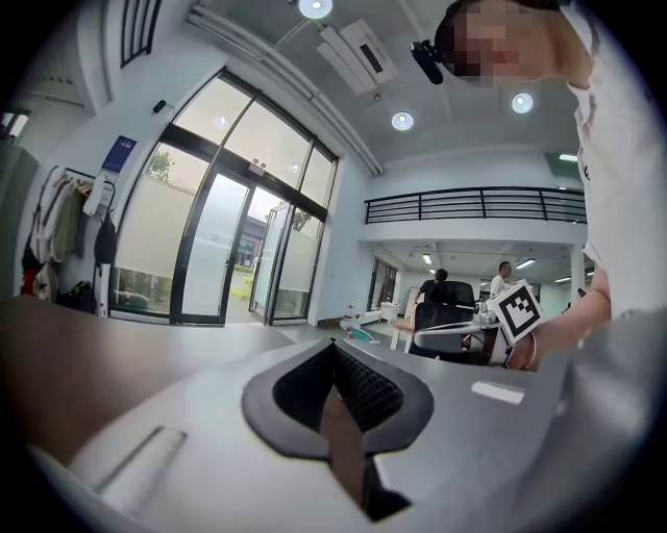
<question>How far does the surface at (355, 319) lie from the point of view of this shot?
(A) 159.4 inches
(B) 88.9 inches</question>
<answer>A</answer>
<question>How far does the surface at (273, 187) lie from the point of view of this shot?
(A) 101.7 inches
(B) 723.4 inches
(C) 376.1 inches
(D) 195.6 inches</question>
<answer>A</answer>
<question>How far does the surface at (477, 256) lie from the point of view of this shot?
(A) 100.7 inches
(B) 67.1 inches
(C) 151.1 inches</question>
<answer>C</answer>
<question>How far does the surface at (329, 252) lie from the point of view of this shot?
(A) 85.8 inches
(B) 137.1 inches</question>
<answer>B</answer>
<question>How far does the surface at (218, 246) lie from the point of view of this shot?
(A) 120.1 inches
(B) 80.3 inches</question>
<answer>B</answer>
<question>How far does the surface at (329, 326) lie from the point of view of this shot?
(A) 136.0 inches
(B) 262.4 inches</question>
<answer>A</answer>
